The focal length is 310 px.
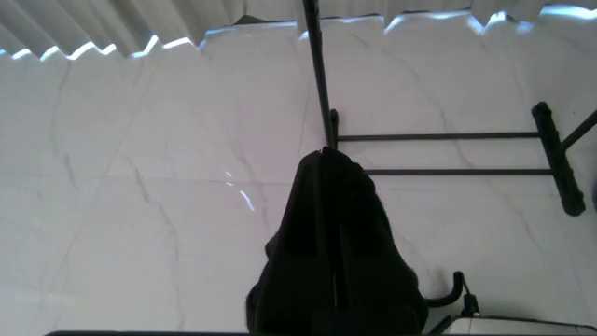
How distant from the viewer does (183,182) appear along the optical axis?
1.143 metres

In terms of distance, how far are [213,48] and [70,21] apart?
0.794 m

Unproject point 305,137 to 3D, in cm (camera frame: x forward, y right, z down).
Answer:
(115.9, 3.3, -12.2)

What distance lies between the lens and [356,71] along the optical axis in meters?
1.290

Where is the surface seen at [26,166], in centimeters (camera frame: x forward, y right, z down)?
(130.9, -118.9, -1.4)

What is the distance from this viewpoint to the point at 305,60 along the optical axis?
1.360m

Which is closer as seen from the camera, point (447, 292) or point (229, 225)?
point (447, 292)

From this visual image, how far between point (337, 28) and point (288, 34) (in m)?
0.236

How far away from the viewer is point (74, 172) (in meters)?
1.249

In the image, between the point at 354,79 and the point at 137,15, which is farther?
the point at 137,15

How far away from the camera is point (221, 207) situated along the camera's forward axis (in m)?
1.064

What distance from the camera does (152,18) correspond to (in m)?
1.483

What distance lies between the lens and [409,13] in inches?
55.46

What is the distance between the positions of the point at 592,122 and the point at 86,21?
2.110m

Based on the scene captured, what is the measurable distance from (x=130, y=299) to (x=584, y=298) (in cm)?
128.1

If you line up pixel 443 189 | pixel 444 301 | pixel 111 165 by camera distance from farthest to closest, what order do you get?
pixel 111 165 → pixel 443 189 → pixel 444 301

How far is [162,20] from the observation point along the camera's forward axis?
4.909 feet

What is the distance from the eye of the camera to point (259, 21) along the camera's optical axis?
60.36 inches

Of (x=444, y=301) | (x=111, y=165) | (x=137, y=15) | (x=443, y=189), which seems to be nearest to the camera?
(x=444, y=301)

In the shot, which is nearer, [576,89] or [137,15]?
[576,89]

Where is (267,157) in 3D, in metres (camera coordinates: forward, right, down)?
(1.142, -0.111, -0.047)

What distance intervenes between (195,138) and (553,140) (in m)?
1.283

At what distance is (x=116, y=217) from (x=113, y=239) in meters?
0.088
